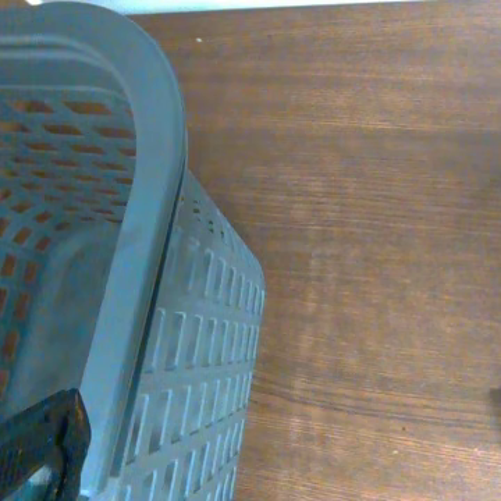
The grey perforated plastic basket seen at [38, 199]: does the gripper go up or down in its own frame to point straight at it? Down.
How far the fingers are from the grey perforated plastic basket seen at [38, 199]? Roughly 38.2 centimetres.
